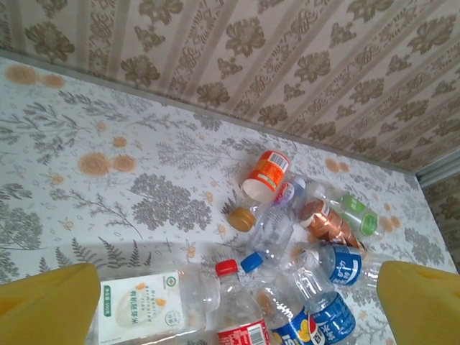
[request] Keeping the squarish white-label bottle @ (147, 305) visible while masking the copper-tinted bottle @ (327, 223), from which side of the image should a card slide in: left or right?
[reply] right
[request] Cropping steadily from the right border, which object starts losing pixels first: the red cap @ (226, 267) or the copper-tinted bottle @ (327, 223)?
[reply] the copper-tinted bottle
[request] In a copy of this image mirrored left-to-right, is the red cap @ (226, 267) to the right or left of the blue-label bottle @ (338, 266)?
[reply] right
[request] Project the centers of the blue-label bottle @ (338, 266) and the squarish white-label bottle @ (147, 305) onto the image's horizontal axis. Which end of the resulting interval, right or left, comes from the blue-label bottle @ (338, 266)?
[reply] right
